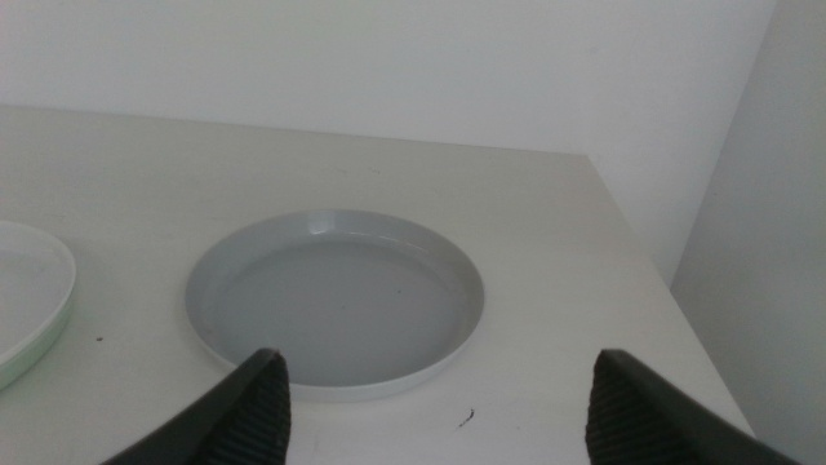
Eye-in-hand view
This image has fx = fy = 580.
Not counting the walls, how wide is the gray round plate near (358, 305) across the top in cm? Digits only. 18
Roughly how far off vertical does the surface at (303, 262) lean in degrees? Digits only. 90
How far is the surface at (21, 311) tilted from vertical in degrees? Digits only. 90
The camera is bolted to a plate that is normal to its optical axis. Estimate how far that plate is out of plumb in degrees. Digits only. 31
